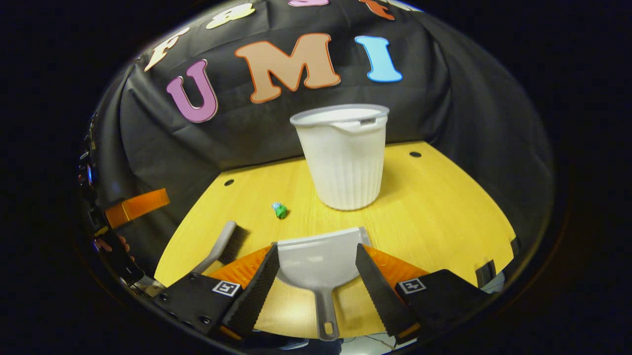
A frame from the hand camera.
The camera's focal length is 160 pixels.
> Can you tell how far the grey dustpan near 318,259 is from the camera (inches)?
Maybe 11 inches.
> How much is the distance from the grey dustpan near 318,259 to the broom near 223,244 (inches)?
Close to 9 inches.
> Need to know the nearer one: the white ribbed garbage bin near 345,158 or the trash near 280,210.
The white ribbed garbage bin, by the look of it.
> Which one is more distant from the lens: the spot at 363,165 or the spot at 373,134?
The spot at 363,165 is farther.
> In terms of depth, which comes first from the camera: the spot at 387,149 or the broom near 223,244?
The broom near 223,244 is in front.
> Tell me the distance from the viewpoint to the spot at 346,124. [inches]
The camera is 9 inches from the spot at 346,124.
